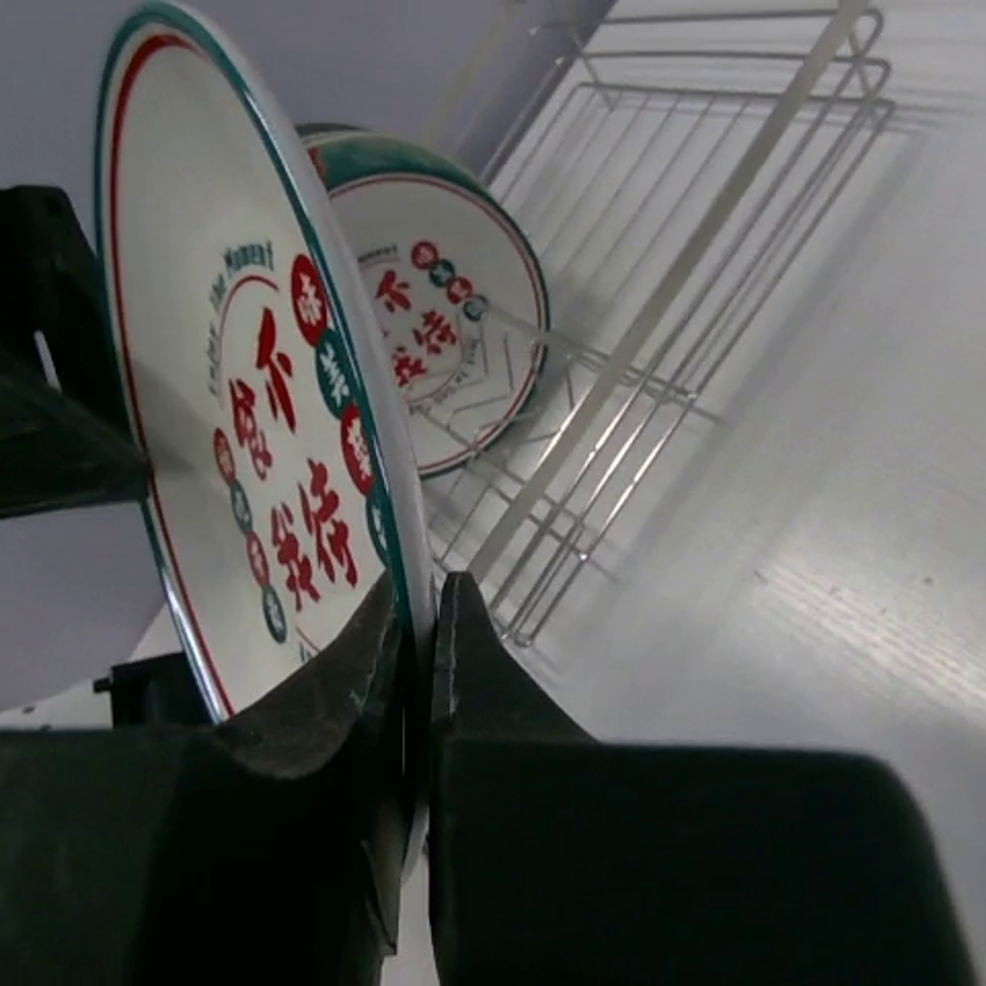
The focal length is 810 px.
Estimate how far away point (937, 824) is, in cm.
30.8
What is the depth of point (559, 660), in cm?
46.0
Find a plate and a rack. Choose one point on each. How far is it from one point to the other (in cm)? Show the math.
Plate: pixel (448, 266), depth: about 51.7 cm
Rack: pixel (680, 155), depth: about 54.6 cm
Gap in the image plane: about 18.2 cm
Depth gap = 54.6 - 51.7 = 2.9 cm
Total distance = sqrt(gap in the image plane^2 + depth gap^2) = sqrt(18.2^2 + 2.9^2) = 18.4 cm
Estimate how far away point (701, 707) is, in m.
0.392
